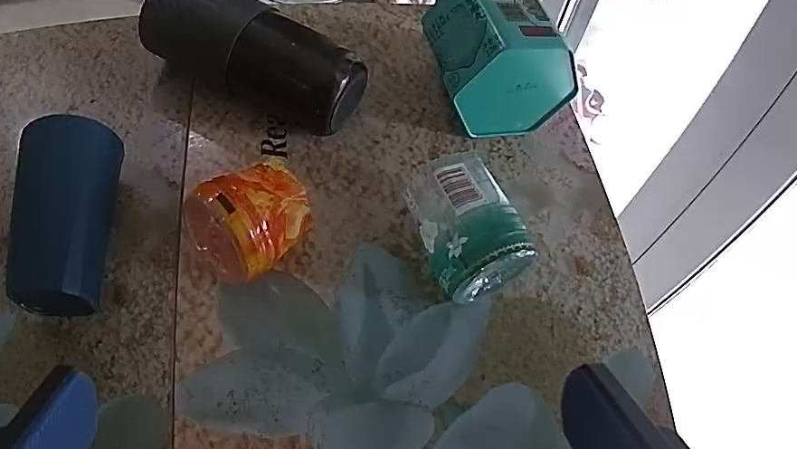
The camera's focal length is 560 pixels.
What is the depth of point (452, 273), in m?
0.32
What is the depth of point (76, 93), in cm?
44.1
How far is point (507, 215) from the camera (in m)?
0.32
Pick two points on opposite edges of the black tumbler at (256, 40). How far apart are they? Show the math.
Physical size ≈ 7.1 cm
Edge pixels: (230, 93), (273, 9)
Apparent size = √((273 − 230)² + (93 − 9)²) = 94 px
